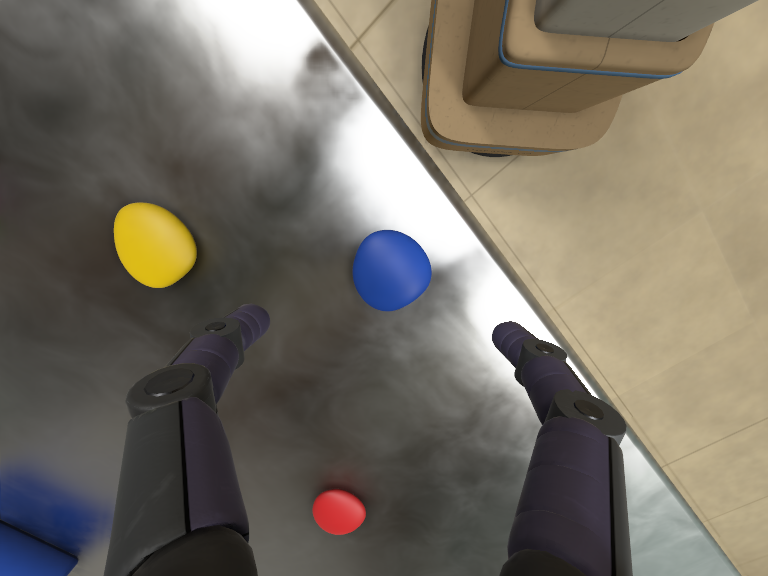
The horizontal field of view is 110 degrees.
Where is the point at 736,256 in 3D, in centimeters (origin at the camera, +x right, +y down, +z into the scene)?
(136.4, -12.2, 104.9)

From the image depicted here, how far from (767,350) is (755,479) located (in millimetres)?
878

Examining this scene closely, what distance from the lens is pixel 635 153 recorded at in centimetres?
92.9

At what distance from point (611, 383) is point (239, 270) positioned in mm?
1641

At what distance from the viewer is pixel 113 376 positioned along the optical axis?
0.232m

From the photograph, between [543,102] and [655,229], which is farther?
[655,229]

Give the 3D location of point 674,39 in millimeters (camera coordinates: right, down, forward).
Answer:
(468, -400, 437)

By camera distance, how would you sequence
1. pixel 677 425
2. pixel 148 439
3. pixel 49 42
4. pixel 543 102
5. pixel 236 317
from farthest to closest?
1. pixel 677 425
2. pixel 543 102
3. pixel 49 42
4. pixel 236 317
5. pixel 148 439

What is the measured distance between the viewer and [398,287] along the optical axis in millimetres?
184

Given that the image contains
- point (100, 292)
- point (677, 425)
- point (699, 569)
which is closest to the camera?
point (100, 292)

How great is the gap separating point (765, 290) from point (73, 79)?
1.967m

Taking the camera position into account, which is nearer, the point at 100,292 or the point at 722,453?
the point at 100,292

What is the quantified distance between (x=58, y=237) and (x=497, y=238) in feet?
3.552

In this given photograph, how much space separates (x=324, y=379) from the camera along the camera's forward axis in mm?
231

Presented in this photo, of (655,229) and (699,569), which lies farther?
(655,229)

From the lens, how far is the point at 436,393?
0.772ft

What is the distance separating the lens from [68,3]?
147mm

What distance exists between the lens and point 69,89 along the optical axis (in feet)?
0.526

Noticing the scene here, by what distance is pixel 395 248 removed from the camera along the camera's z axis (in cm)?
18.0

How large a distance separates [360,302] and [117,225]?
16.7 cm

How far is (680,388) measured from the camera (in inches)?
49.92

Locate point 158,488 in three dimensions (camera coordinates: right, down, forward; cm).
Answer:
(-4.2, 3.7, 5.0)

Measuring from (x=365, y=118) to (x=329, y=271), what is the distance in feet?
0.331
